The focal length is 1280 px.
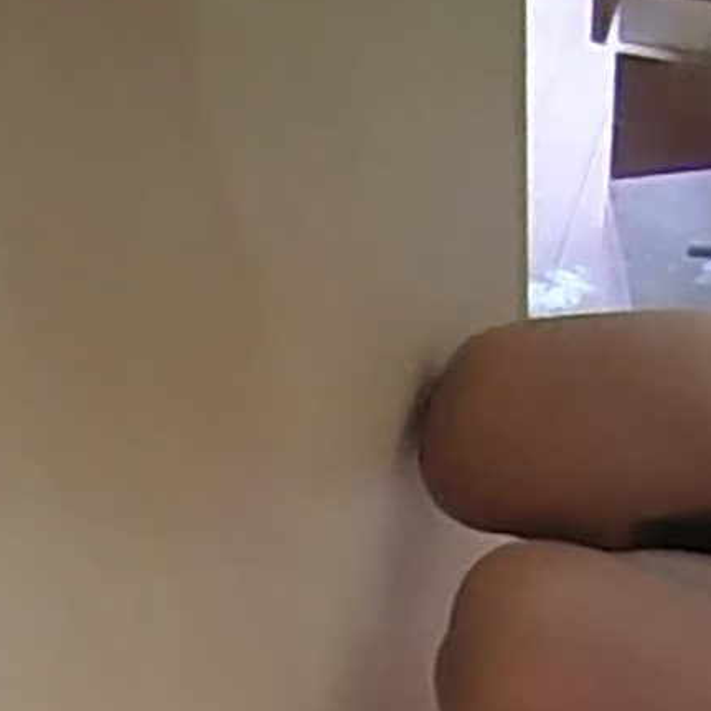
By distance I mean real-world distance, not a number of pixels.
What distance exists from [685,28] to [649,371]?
0.972 meters

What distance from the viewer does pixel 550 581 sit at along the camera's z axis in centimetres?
55.4

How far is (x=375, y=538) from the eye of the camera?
662 mm

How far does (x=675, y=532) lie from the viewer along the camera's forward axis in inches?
22.60

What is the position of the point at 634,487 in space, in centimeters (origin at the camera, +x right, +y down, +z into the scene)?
(12.8, 6.1, 57.7)

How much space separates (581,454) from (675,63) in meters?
1.038

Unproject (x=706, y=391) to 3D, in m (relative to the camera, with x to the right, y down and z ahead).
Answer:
(0.161, 0.016, 0.575)

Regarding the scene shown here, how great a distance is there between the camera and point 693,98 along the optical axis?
5.046 feet

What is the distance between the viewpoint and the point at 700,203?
1482mm

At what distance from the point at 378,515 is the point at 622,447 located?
0.479ft

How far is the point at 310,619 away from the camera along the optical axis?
0.633m

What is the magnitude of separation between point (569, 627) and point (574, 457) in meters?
0.087

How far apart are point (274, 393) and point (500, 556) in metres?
0.137

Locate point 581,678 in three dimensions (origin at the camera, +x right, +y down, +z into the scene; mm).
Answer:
(92, 132, 505)

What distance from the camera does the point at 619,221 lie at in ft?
4.979

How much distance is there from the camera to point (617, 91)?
1569mm

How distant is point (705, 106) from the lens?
154.7cm

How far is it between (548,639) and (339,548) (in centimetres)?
15.7
